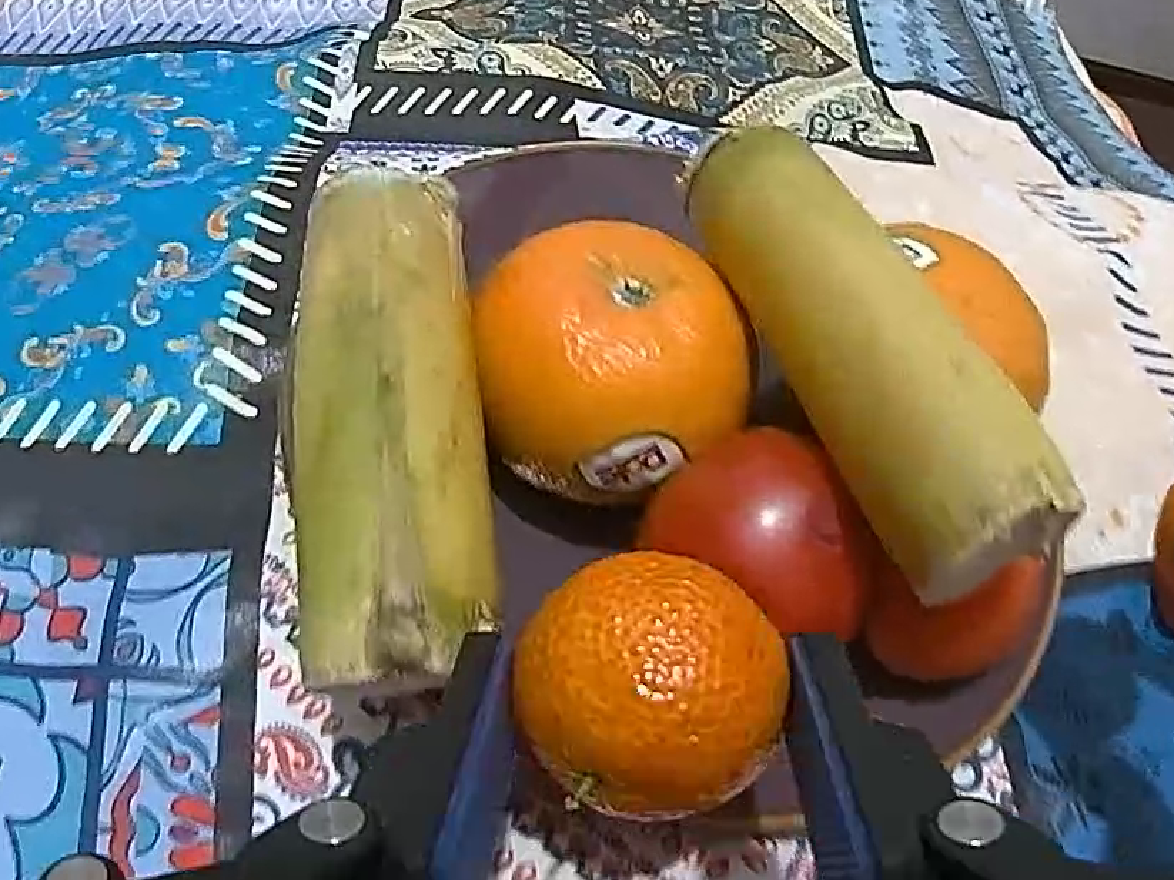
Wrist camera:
Query: Looking at the brown plate at [955, 728], would the mandarin have to come closer to the camera or go farther from it to end up there?
[1] farther
[2] closer
Result: 1
Query: In the camera view, which way is the brown plate at [955, 728] from the red tomato at [762, 542]: left or right?
[1] left
[2] right
Result: 2
Query: To get the mandarin over to the red tomato at [762, 542], would it have to move closer to the camera or farther from the camera?
[1] closer
[2] farther
Result: 2
Query: Which side of the image would the brown plate at [955, 728] move toward on its way to the mandarin, the left or the right?
[1] left
[2] right
Result: 1
Query: At a 0.09 m opening, is the mandarin too wide for the gripper fingers?
[1] No
[2] Yes
Result: 1
Query: If the red tomato at [762, 542] were slid to the mandarin, which way would it move in the image, down or up?
[1] up
[2] down
Result: 2
